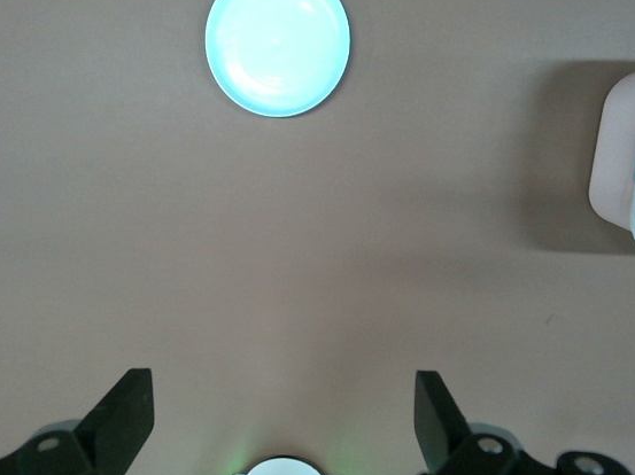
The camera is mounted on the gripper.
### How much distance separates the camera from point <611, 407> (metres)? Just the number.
0.698

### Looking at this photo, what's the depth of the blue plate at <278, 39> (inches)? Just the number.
22.4

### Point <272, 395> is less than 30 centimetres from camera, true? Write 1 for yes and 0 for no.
0

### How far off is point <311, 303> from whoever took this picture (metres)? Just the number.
0.665

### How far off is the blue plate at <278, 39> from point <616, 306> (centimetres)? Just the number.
61.3

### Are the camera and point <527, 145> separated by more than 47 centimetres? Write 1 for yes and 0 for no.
1

